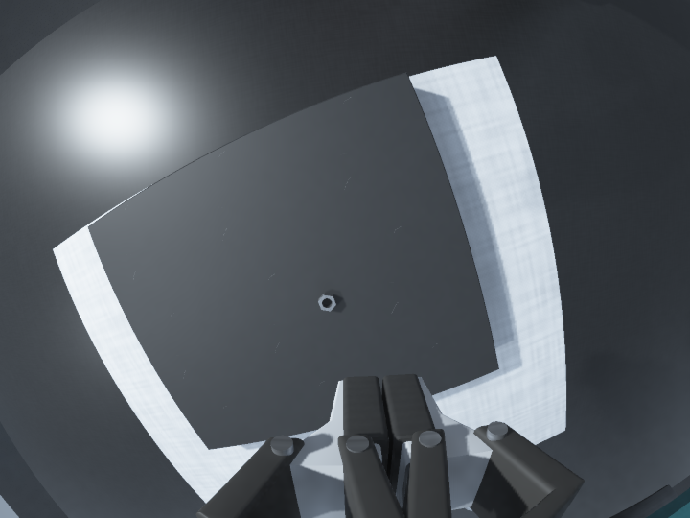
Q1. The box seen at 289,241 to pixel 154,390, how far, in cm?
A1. roughly 20.4cm

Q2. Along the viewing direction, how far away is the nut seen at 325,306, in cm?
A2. roughly 20.2cm

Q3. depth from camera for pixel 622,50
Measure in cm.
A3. roughly 17.9cm

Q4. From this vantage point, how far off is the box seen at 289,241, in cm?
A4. roughly 19.6cm

